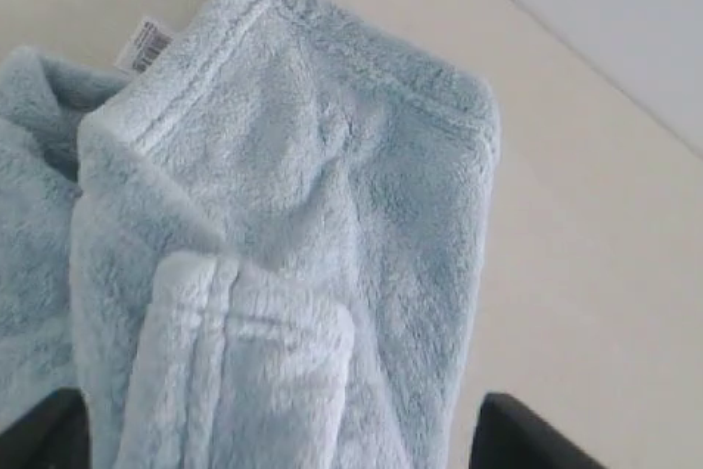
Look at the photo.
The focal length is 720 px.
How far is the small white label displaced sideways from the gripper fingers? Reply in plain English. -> Estimate: 6.1 centimeters left.
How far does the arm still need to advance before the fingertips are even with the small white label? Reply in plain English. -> 23.0 centimeters forward.
